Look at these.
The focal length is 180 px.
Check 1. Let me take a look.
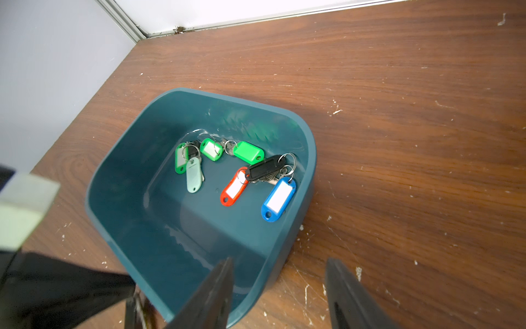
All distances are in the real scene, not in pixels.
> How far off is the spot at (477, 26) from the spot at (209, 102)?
Approximately 326mm.
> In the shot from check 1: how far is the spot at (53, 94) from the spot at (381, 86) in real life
Approximately 754mm.
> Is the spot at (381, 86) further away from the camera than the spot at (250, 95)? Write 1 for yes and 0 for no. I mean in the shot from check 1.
0
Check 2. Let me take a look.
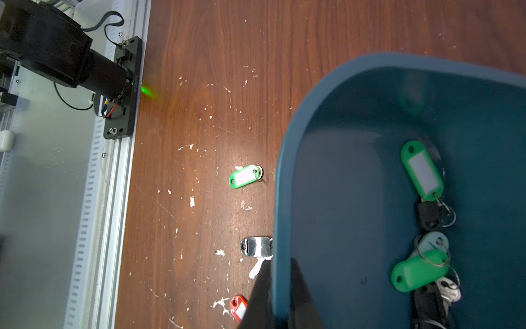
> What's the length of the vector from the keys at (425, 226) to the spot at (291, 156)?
Approximately 153mm.
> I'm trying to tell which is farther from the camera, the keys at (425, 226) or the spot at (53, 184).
The spot at (53, 184).
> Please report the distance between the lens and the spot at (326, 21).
Approximately 247mm.
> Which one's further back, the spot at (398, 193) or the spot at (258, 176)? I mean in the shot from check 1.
The spot at (258, 176).
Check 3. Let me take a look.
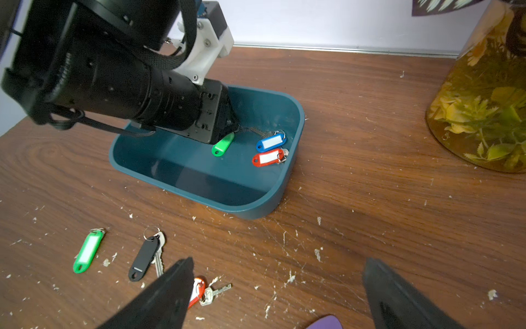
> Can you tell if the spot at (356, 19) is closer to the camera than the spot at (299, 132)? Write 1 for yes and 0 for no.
0
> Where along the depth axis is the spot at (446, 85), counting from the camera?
Approximately 245mm.
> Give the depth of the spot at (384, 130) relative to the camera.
Approximately 291mm.
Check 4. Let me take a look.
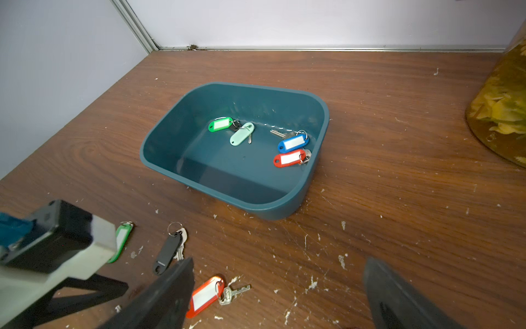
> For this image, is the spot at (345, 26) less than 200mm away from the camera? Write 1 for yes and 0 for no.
0
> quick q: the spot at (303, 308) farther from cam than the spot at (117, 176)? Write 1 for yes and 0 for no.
0
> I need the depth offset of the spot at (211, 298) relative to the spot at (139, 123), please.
Approximately -250mm.
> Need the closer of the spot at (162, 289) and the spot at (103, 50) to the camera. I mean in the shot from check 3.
The spot at (162, 289).
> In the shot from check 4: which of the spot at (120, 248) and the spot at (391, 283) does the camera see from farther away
The spot at (120, 248).
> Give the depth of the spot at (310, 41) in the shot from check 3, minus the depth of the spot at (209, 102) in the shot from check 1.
210mm.
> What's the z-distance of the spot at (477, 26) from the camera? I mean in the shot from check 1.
Approximately 216mm.
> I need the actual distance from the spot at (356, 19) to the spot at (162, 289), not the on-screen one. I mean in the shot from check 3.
Approximately 480mm.
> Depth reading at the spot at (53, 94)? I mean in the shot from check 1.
Approximately 483mm.
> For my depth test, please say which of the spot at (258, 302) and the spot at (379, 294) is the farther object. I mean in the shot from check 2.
The spot at (379, 294).
